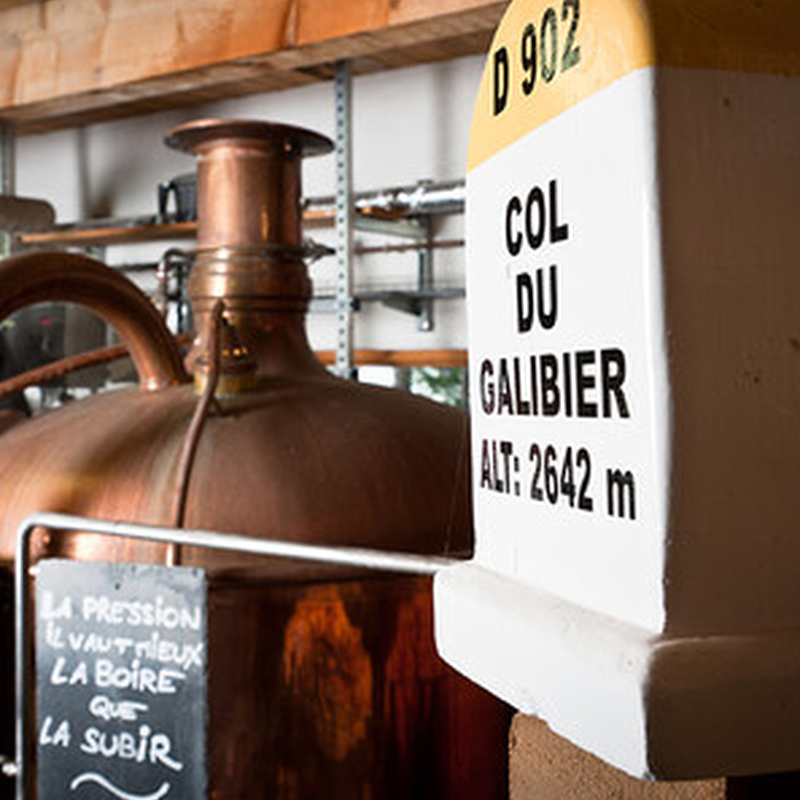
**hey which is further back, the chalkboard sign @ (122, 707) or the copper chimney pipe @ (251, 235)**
copper chimney pipe

